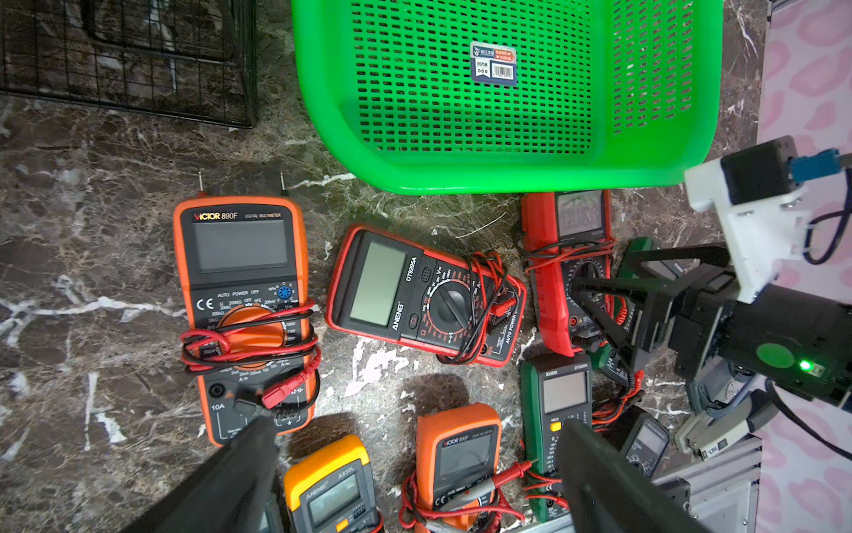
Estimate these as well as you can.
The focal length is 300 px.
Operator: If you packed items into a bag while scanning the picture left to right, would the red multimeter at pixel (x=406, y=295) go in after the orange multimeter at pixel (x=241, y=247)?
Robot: yes
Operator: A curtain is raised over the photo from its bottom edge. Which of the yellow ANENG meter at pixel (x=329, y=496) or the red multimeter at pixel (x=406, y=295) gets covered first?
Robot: the yellow ANENG meter
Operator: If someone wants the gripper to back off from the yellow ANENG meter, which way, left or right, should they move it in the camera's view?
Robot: right
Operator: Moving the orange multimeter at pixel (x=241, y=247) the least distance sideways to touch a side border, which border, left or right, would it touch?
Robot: left
